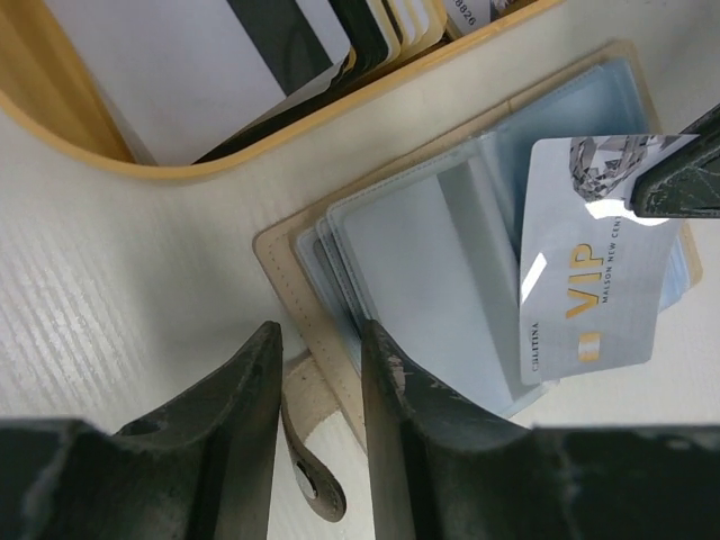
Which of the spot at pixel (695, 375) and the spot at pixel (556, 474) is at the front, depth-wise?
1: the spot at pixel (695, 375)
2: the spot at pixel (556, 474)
2
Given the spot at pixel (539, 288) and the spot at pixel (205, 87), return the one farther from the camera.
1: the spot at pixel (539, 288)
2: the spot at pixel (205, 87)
1
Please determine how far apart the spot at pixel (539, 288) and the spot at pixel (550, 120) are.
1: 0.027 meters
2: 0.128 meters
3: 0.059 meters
3
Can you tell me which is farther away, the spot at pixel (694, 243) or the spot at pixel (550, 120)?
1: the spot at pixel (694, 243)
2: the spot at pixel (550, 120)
1
